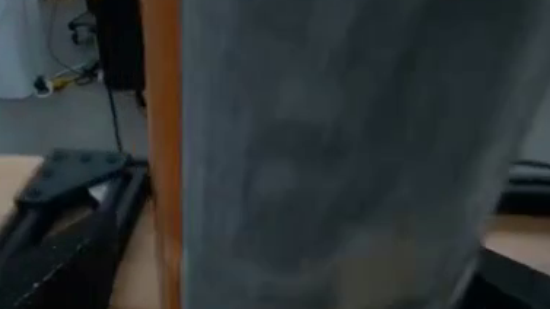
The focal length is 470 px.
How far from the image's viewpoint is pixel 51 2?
3.448 meters

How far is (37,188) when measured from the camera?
28.6cm

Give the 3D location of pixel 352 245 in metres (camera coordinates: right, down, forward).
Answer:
(0.009, 0.011, 0.059)

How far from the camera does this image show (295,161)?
0.053 meters

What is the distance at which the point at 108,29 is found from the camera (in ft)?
6.941

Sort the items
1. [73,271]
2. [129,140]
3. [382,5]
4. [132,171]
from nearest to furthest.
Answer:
[382,5], [73,271], [132,171], [129,140]

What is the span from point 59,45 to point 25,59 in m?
0.597

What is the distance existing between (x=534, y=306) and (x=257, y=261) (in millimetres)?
38

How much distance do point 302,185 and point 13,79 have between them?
258.7 centimetres

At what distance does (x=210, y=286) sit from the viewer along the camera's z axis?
0.067 metres

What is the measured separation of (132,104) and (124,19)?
1.364ft

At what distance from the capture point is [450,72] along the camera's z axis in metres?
0.048

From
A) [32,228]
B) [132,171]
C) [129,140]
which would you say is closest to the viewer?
[32,228]

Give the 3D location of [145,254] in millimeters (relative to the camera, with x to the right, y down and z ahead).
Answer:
(-78, 60, 276)

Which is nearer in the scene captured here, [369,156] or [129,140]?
[369,156]

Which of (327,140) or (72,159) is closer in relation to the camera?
(327,140)

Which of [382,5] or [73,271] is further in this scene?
[73,271]

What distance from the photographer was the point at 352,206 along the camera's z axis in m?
0.056

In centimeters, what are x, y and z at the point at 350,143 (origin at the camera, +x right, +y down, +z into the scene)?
(0.8, -0.1, 5.2)

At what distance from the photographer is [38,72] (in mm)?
2357

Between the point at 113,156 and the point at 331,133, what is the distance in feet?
0.966

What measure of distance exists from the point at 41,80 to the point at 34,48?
0.177 m

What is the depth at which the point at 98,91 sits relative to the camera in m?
2.378
